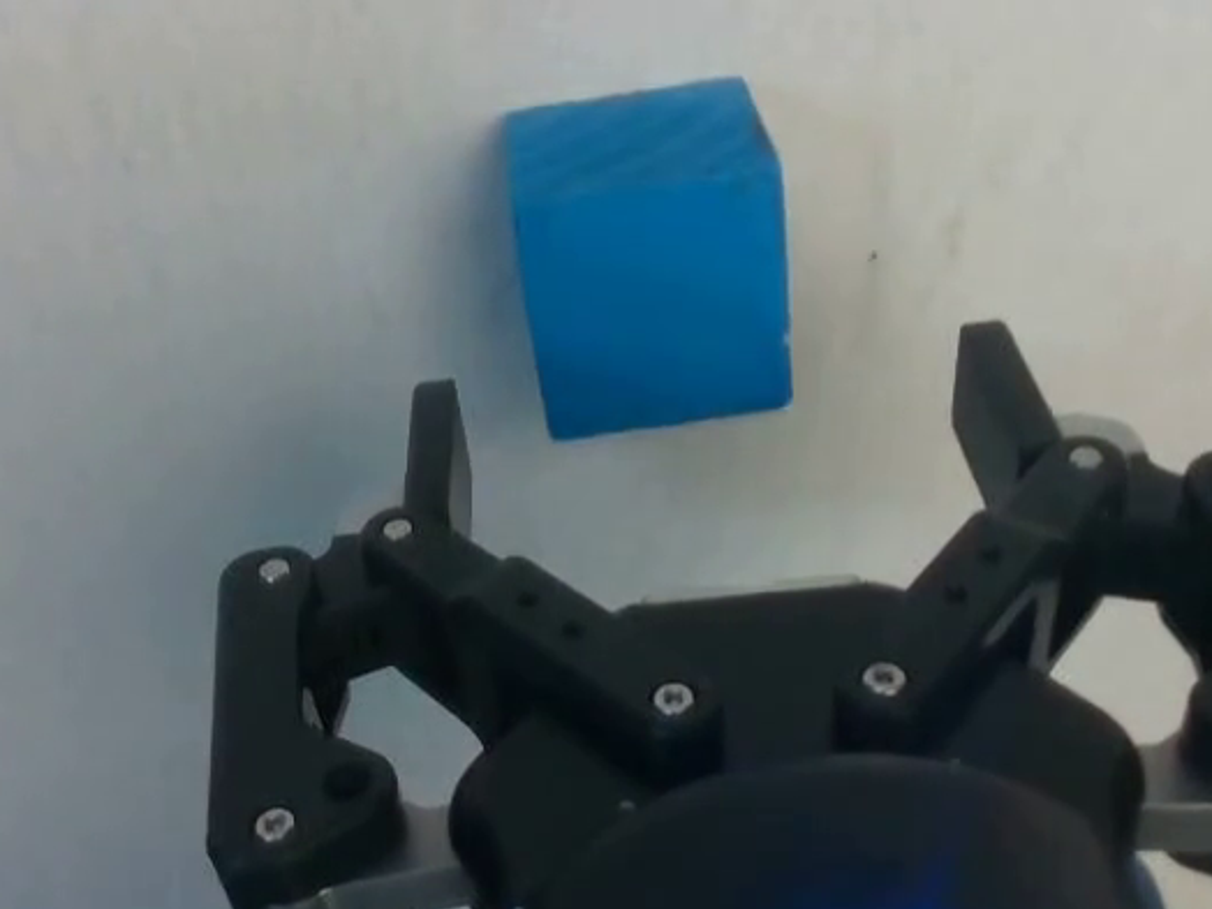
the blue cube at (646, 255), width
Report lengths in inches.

Close to 1.9 inches.

